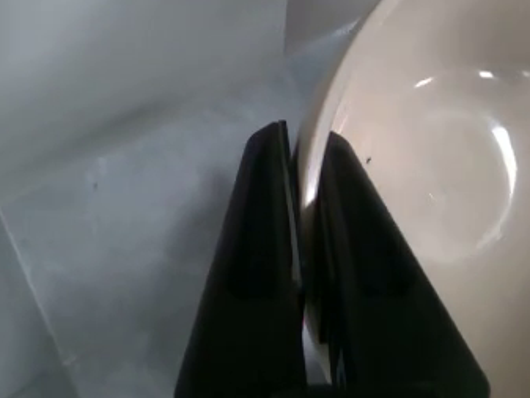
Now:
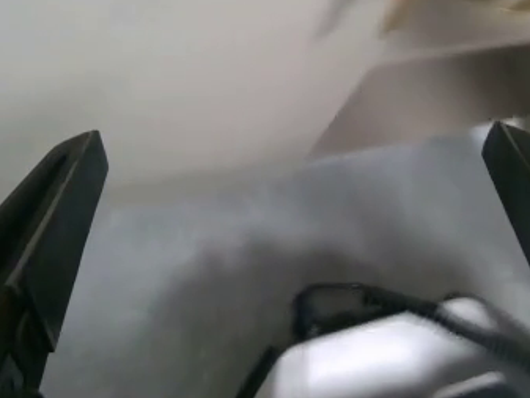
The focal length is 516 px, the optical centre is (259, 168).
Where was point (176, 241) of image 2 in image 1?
[177, 169]
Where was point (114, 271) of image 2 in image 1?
[119, 215]
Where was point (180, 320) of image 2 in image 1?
[200, 250]
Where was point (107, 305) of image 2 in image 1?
[122, 251]
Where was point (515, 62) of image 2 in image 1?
out of view
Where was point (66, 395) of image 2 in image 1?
[106, 345]
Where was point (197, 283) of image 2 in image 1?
[209, 209]
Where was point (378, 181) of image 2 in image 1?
hidden
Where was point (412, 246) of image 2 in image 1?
hidden
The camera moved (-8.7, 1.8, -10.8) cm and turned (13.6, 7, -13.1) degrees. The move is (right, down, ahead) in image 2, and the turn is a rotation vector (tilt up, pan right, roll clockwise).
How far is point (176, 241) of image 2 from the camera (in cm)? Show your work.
In image 1: (177, 169)
Lens distortion: small
With the camera's turn undone = (177, 169) rotated by (-13.6, -7, 13.1) degrees = (96, 267)
Disparity in x = 96 − 176 = -80 px
Pixels from centre = 96 − 259 = -163 px
Depth = (focal length × move right − pixels from centre × move ahead) / disparity = (516 × (-8.7) − (-163) × (-10.8)) / (-80) = (-4489.2 − 1760.4) / (-80) = -6249.6 / (-80) = 78.1 cm
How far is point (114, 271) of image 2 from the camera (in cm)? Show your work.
In image 1: (119, 215)
Lens distortion: small
With the camera's turn undone = (119, 215) rotated by (-13.6, -7, 13.1) degrees = (18, 303)
Disparity in x = 18 − 114 = -96 px
Pixels from centre = 18 − 259 = -241 px
Depth = (focal length × move right − pixels from centre × move ahead) / disparity = (516 × (-8.7) − (-241) × (-10.8)) / (-96) = (-4489.2 − 2602.8) / (-96) = -7092 / (-96) = 73.9 cm
